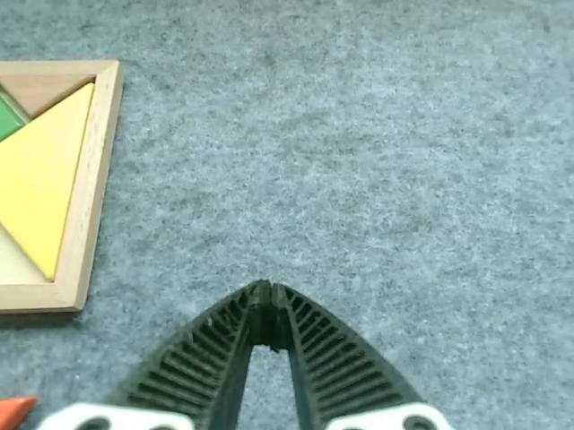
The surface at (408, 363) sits 6.0in from the camera.
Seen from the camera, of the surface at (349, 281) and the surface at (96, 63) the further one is the surface at (96, 63).
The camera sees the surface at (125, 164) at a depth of 7.3in.
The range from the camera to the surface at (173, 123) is 7.7in.
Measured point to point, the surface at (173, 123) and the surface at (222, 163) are 1.3in apart.
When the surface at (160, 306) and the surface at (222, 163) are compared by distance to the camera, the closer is the surface at (160, 306).
